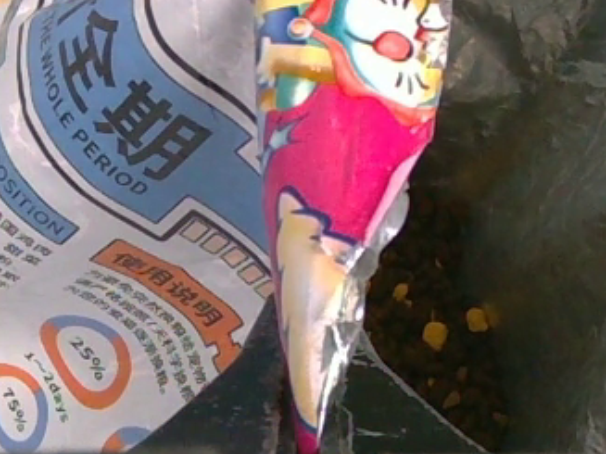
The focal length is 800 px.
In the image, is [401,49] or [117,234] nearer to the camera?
[401,49]

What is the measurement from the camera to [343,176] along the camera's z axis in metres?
0.092

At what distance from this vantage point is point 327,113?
9.5 centimetres

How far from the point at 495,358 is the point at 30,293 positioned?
0.217 meters

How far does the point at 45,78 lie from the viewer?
148 mm

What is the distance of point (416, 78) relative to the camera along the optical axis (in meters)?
0.099

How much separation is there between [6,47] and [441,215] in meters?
0.204

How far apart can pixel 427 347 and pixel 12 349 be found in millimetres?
195

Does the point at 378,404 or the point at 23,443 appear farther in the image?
the point at 23,443

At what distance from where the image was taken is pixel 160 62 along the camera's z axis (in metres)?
0.133

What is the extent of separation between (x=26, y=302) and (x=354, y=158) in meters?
0.107

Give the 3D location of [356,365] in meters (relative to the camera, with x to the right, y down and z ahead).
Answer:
(0.007, 0.018, 0.104)

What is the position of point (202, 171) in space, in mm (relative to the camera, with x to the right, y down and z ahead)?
(-18, -10, 142)

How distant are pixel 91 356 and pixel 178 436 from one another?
4.02 inches

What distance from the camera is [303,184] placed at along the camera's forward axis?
0.307ft

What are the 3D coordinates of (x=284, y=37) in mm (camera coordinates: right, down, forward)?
(-2, -24, 99)

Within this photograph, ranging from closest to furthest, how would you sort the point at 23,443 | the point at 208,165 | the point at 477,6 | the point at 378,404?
the point at 378,404 < the point at 208,165 < the point at 23,443 < the point at 477,6

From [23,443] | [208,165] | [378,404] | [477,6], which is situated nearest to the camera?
[378,404]

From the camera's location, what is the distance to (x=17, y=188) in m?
0.155

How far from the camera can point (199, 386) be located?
169 millimetres

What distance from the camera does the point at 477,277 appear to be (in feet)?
1.069

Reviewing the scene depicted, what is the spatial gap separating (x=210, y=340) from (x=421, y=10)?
3.42 inches
